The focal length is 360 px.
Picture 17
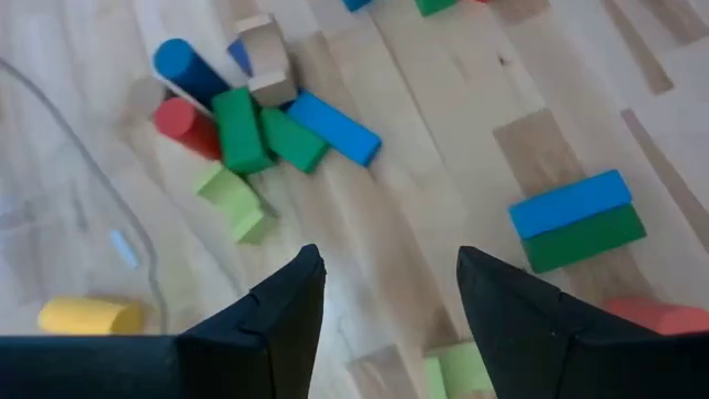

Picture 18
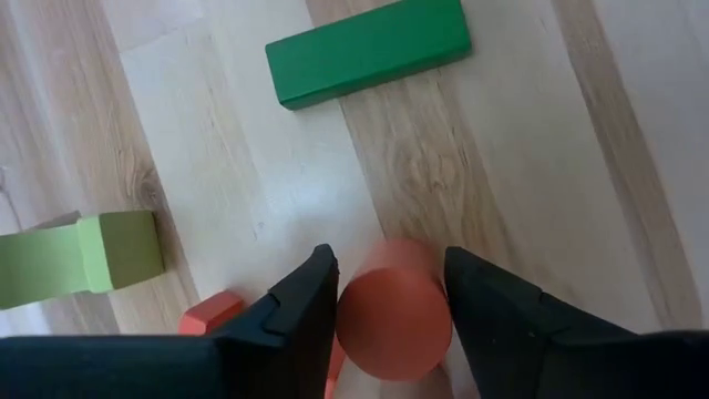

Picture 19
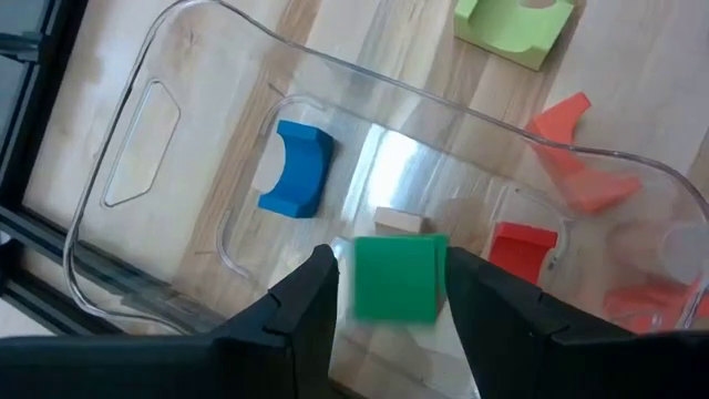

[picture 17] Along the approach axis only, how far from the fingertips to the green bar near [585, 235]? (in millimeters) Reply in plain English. About 125 mm.
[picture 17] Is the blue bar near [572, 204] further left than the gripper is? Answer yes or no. No.
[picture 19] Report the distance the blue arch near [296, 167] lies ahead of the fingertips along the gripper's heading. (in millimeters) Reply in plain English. The blue arch near [296, 167]: 145 mm.
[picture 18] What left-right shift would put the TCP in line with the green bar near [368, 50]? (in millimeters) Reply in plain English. About 6 mm left, I think.
